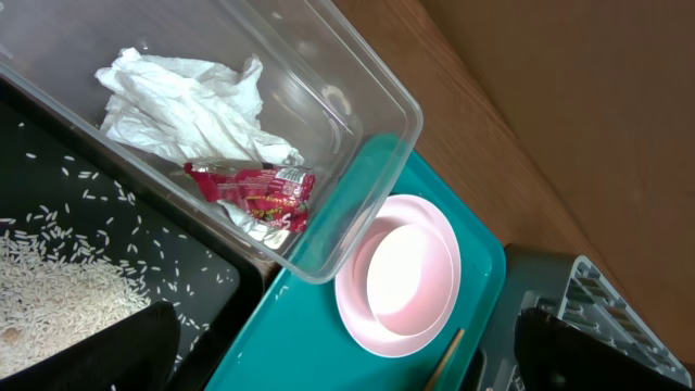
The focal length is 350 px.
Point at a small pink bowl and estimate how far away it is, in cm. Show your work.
Location: (411, 269)
Endpoints: (398, 333), (421, 225)
Size in the image = sqrt((421 - 398)^2 + (333 - 225)^2) = 110 px
Physical size: about 13.1 cm
Depth = focal length * physical size / size in the image = 350 * 13.1 / 110 = 41.7 cm
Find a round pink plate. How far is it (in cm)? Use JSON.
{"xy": [406, 210], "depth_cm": 42.5}
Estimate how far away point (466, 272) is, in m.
0.495
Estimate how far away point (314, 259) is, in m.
0.339
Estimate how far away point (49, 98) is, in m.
0.258
